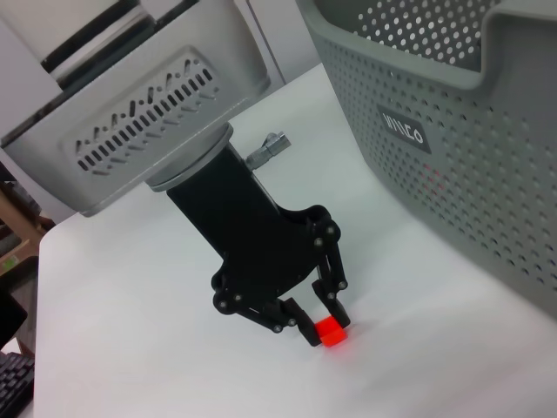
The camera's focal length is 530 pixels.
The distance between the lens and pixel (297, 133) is 601 mm.
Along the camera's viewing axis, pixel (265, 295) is 287 mm out.
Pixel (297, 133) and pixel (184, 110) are 406 mm apart.
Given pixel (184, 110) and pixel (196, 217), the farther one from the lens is pixel (196, 217).
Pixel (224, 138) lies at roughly 236 mm from the camera.
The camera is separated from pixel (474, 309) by 321 mm.
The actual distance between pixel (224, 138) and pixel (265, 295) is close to 95 mm.
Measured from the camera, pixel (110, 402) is 399 mm away.
